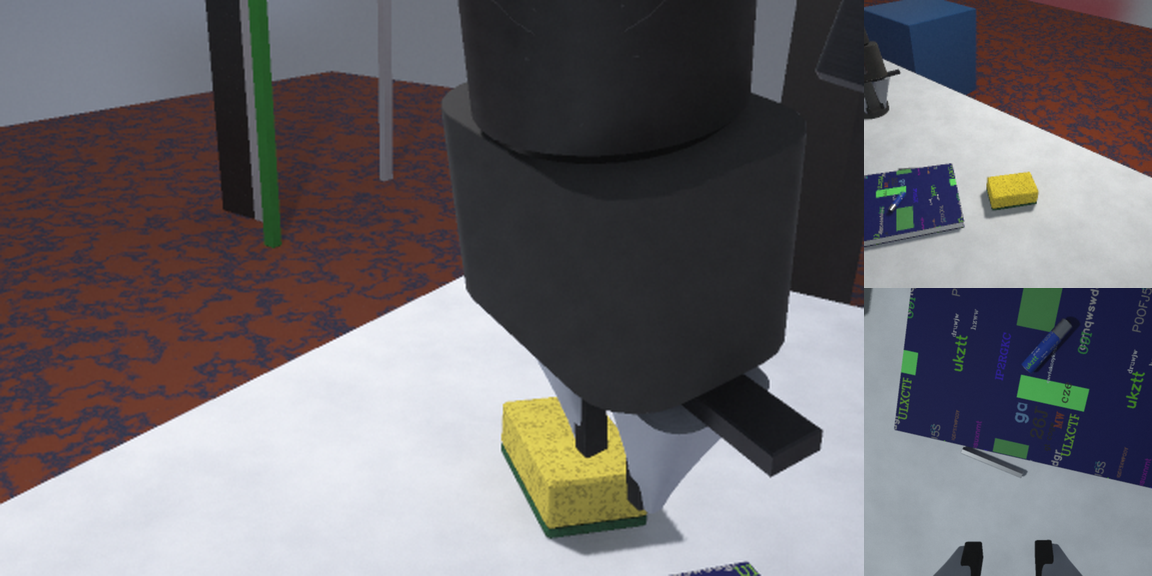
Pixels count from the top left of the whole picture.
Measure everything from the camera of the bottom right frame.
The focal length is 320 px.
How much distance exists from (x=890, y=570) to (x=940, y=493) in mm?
97

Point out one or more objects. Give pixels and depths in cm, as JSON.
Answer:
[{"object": "book", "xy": [1081, 390], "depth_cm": 23.6}, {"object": "battery", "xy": [1047, 345], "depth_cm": 22.4}]

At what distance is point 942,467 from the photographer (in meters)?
0.28

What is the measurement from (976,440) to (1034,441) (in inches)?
1.82

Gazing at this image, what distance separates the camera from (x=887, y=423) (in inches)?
11.18

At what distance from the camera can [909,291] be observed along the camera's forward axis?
0.852ft

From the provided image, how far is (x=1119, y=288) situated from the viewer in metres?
0.22

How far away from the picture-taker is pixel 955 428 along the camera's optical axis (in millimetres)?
258

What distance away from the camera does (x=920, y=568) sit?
1.006ft

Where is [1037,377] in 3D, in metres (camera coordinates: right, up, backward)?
(0.023, 0.041, -0.240)

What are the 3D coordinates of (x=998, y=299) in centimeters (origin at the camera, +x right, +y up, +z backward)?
(-0.7, 9.7, -23.4)

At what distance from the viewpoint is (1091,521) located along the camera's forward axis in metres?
0.27

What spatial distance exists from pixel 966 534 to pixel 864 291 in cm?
22.4

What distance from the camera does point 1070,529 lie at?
27.6 centimetres
